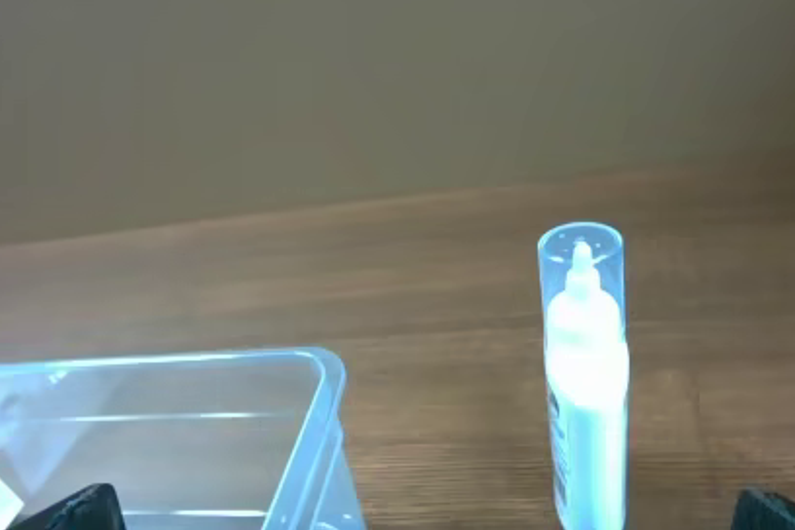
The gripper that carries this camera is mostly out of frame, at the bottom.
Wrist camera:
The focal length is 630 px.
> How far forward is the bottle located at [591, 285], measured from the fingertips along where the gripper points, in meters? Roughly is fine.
0.12 meters
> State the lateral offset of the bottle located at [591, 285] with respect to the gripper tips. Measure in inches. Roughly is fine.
right by 2 inches
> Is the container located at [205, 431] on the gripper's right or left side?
left
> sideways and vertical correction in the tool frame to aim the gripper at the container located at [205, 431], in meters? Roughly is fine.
left by 0.11 meters, down by 0.12 meters
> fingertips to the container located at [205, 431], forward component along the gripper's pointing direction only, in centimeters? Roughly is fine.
17 centimeters
